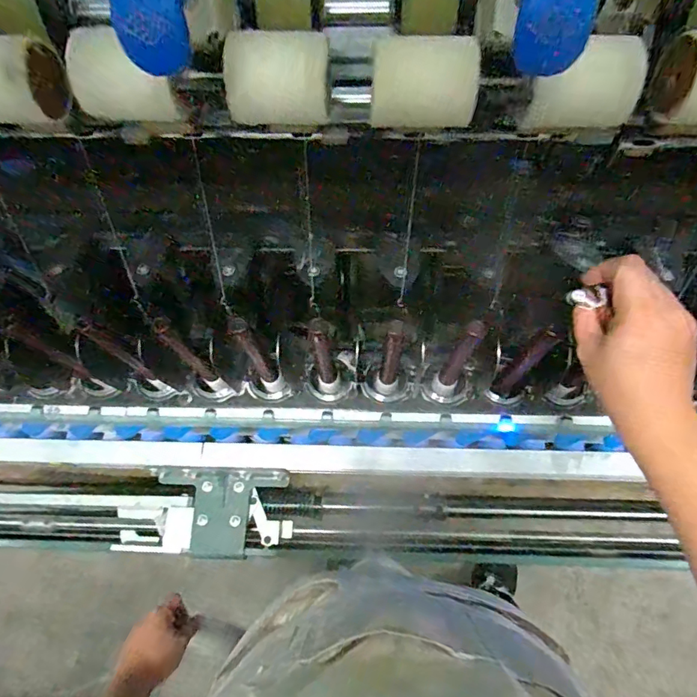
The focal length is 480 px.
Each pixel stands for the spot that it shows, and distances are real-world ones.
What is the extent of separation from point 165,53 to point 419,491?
4.016 ft

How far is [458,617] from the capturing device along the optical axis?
383 mm

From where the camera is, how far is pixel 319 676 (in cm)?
28.6

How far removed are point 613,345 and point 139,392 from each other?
0.520 meters

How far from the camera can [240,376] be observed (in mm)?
574

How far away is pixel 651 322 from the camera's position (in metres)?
0.308

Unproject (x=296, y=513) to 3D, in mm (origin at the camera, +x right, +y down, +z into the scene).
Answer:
(-135, 428, 1250)

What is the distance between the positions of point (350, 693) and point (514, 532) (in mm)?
1096

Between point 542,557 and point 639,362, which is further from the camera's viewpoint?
point 542,557

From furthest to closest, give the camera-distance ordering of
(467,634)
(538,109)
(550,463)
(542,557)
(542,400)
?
(542,557) > (550,463) > (542,400) > (467,634) > (538,109)

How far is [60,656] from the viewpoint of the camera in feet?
4.191

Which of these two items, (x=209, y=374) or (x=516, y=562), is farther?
(x=516, y=562)

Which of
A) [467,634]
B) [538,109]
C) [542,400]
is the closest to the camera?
[538,109]

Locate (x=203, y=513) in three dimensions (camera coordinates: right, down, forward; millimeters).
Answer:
(-282, 321, 937)

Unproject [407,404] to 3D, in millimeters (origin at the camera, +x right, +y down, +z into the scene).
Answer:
(71, 68, 587)

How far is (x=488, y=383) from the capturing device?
0.586 m

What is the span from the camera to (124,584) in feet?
4.304

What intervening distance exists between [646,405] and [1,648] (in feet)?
5.626

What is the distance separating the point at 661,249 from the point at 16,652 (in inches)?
67.80

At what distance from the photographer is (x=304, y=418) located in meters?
0.590

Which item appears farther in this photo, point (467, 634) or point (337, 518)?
point (337, 518)

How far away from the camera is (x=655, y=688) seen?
116.2 cm

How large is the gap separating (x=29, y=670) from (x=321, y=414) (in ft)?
4.334
